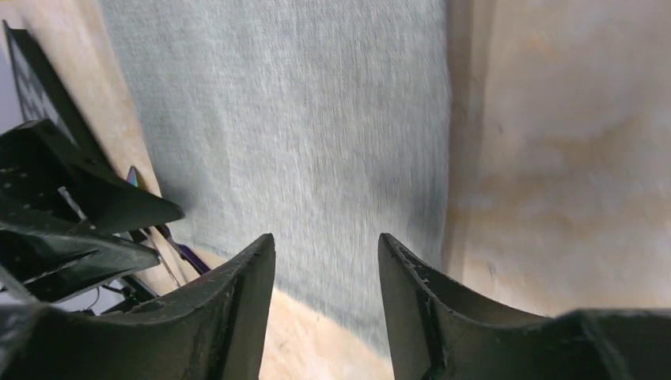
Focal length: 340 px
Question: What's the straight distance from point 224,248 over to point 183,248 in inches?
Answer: 3.7 inches

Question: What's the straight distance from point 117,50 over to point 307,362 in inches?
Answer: 12.1 inches

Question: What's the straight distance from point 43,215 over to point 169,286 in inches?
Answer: 10.9 inches

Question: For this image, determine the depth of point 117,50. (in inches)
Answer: 11.2 inches

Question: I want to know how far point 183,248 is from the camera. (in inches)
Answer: 14.4 inches

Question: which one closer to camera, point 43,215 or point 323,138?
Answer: Point 323,138

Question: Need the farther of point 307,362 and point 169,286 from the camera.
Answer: Point 169,286

